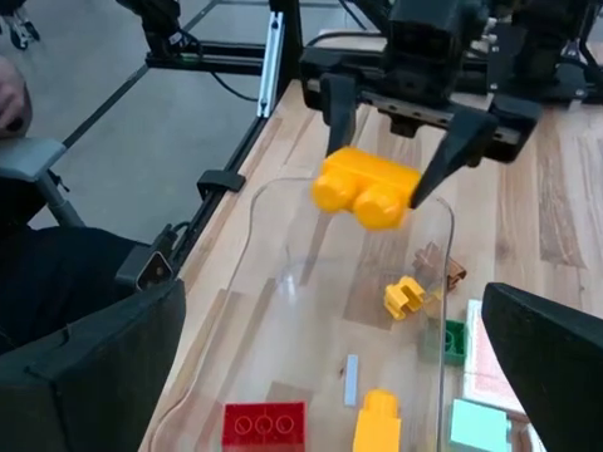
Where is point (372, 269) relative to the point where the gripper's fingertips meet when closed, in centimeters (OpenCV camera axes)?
(6.5, 2.6, 31.9)

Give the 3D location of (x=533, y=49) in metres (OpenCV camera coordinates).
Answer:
(0.310, -0.236, 0.546)

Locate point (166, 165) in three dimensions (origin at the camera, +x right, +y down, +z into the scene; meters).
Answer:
(-0.617, -0.278, 1.856)

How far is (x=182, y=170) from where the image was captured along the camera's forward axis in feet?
5.98

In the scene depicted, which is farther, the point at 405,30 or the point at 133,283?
the point at 133,283

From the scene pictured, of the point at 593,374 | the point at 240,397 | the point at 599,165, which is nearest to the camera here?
the point at 593,374

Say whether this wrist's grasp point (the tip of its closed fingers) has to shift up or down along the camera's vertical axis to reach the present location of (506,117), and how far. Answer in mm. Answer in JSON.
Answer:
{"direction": "up", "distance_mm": 94}

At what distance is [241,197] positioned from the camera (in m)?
0.52

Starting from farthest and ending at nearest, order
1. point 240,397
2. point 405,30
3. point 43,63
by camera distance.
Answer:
1. point 43,63
2. point 240,397
3. point 405,30

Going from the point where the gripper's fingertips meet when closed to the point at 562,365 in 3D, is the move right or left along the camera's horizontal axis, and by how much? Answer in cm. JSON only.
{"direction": "right", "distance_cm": 4.2}

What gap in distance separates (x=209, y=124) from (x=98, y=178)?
22.76 inches

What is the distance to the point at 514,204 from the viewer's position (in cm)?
46.8

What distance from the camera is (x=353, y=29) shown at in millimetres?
768

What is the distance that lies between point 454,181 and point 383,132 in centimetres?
13.0

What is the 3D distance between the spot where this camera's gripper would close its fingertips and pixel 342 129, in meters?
0.22

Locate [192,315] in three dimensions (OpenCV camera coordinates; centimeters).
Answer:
(-11.0, 9.1, 41.1)

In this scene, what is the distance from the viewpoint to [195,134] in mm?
1987

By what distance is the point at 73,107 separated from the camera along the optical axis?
2285mm

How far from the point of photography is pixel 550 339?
8.2 centimetres

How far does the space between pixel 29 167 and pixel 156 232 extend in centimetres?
89.1

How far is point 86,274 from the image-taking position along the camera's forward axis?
0.68 meters

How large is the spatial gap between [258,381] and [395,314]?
139mm

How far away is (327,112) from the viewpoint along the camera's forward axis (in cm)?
33.7

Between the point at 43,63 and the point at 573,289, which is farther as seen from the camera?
the point at 43,63

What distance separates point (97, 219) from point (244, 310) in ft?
4.89

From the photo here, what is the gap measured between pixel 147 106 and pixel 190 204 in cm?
86.4

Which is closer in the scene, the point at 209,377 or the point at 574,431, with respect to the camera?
the point at 574,431
